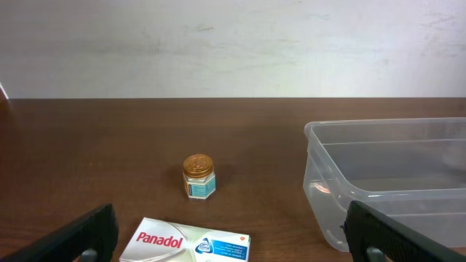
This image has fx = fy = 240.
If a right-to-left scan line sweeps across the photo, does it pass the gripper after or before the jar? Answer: before
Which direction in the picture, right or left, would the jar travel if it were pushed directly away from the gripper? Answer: left
